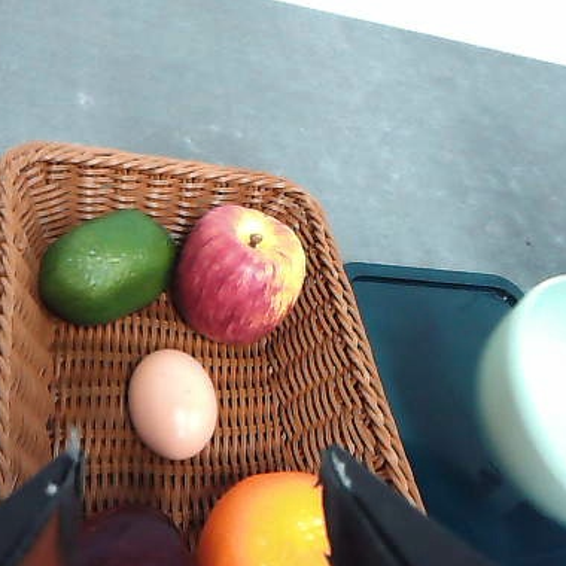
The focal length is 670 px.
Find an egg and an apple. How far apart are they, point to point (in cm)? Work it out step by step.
Egg: at (172, 399), depth: about 32.8 cm
Apple: at (242, 265), depth: about 35.1 cm
Offset in the image plane: about 7.5 cm
Depth offset = 35.1 - 32.8 = 2.3 cm
Straight-line distance = sqrt(offset in the image plane^2 + depth offset^2) = sqrt(7.5^2 + 2.3^2) = 7.8 cm
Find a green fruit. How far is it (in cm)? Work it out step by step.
Position in the image: (106, 268)
Edges: (43, 300), (169, 236)
Size in the image = sqrt((169 - 43)^2 + (300 - 236)^2) = 141 px
Real size: about 7.6 cm
Depth = focal length * real size / size in the image = 670 * 7.6 / 141 = 36.1 cm
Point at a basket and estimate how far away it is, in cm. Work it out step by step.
Position in the image: (298, 392)
Edges: (193, 546), (215, 165)
Size in the image = sqrt((215 - 193)^2 + (546 - 165)^2) = 382 px
Real size: about 21.8 cm
Depth = focal length * real size / size in the image = 670 * 21.8 / 382 = 38.2 cm
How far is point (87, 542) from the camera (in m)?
0.258
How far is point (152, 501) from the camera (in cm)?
33.4
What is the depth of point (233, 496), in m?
0.299
